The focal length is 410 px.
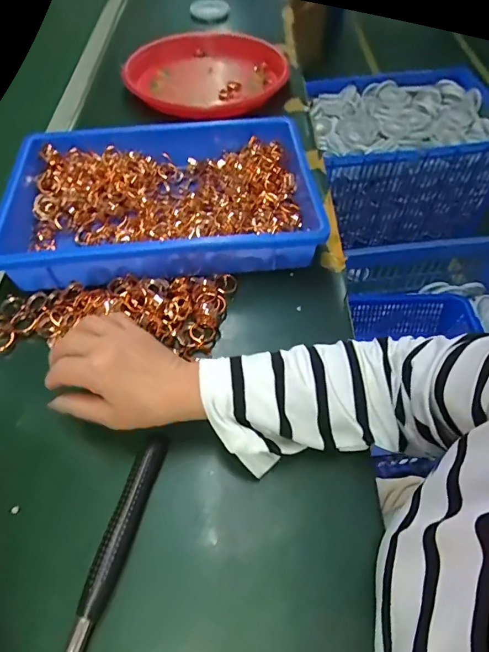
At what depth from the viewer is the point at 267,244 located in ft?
1.45

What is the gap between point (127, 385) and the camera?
322 mm

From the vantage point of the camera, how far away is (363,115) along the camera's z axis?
1.22 metres

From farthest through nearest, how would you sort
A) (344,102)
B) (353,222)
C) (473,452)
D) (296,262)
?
(353,222)
(344,102)
(296,262)
(473,452)

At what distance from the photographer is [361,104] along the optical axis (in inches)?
47.39

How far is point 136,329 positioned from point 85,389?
0.07 meters

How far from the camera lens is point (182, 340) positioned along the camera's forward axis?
0.43 meters

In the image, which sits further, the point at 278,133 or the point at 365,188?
the point at 365,188

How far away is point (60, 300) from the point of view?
0.45 meters

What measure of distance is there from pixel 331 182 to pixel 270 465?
3.445 feet

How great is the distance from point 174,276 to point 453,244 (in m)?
0.82

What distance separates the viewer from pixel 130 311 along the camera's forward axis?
1.442ft

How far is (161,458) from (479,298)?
1037mm

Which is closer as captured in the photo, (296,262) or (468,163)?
(296,262)

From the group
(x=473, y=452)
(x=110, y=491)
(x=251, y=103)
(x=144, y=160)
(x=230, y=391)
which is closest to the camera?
(x=473, y=452)

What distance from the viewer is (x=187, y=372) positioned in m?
0.34

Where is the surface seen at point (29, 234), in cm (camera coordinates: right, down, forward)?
(-26.1, -11.1, 49.7)

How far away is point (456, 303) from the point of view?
3.333 ft

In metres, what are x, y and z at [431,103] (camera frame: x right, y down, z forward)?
(0.554, -0.661, 1.216)

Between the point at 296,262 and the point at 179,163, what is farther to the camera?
the point at 179,163

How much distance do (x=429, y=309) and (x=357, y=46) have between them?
1.13 metres

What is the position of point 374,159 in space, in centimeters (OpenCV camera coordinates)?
(38.4, -49.3, 121.1)

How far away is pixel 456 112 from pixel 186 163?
1.24m
